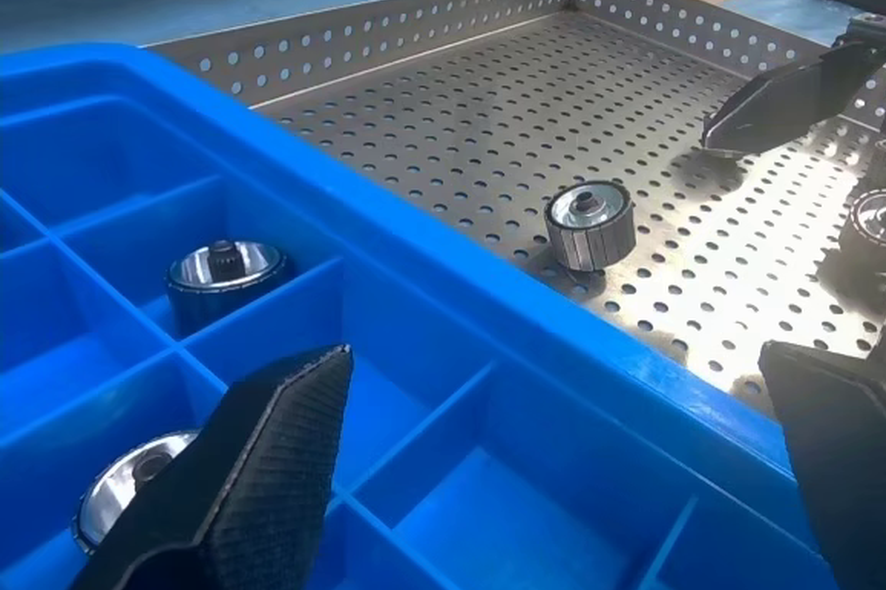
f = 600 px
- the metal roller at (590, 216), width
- ~3.4 centimetres
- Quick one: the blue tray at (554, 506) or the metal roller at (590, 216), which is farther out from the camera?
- The metal roller
